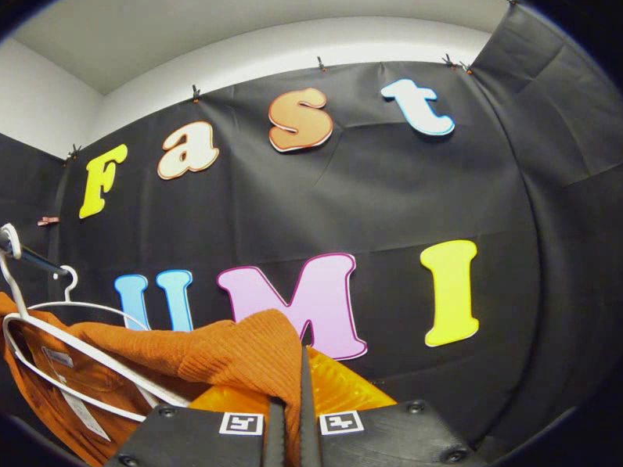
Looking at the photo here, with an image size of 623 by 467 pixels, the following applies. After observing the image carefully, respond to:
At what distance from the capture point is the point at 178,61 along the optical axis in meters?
1.34

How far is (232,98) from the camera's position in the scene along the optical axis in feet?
2.48

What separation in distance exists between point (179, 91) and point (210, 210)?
1250mm

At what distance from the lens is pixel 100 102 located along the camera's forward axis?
1287mm

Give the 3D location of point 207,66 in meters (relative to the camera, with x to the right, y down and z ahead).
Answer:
(-0.699, -1.350, 1.262)

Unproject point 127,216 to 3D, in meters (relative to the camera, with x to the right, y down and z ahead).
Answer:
(-0.617, -0.065, 0.673)

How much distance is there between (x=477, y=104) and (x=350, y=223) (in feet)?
2.43

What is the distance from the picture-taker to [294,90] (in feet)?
2.42

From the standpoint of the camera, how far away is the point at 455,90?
2.212 feet

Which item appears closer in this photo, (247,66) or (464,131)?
(464,131)

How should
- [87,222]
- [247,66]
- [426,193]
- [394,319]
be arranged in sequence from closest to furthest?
1. [394,319]
2. [426,193]
3. [87,222]
4. [247,66]

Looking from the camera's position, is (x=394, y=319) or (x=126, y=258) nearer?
(x=394, y=319)

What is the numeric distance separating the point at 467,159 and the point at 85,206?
1.37 meters

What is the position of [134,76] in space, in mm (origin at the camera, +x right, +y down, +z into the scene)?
(-1501, -1583, 1319)

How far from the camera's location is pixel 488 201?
0.56 meters

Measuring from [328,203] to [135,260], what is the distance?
24.51 inches

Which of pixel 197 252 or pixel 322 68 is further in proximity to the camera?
pixel 322 68

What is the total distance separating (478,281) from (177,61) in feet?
8.04

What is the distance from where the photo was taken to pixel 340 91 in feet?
2.34

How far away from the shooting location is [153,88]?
126.3 cm

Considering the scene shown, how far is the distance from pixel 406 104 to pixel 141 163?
948mm

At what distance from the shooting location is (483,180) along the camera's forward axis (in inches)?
22.81

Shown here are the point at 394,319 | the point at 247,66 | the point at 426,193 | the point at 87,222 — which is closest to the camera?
the point at 394,319
